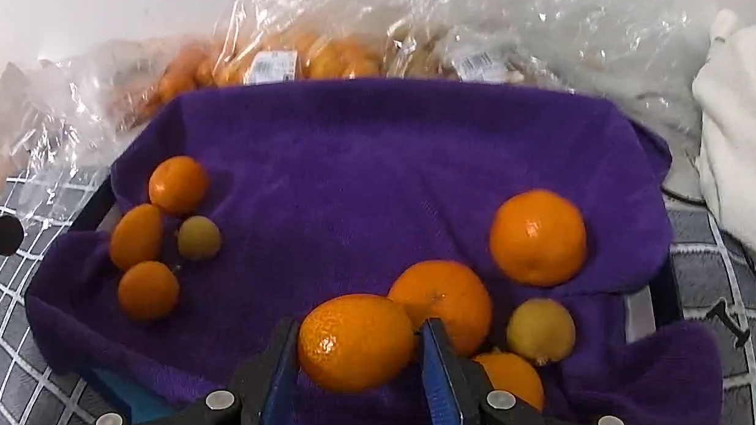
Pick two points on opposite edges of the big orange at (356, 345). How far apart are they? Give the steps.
True size ≈ 3.0 cm
Edges: (356, 294), (356, 392)
Size in pixels = 392 - 294 = 98 px
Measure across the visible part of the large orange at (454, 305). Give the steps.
True size ≈ 3.8 cm
Edges: (402, 274), (489, 326)
Size in pixels = √((489 - 402)² + (326 - 274)²) = 101 px
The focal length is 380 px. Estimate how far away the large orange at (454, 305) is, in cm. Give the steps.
Distance = focal length · true size / size in pixels = 380 · 3.8 / 101 = 14.3 cm
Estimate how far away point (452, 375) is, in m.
0.09
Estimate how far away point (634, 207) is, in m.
0.14
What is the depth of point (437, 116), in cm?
22.5
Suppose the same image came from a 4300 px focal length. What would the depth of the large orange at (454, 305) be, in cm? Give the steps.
Distance = focal length · true size / size in pixels = 4300 · 3.8 / 101 = 161.8 cm
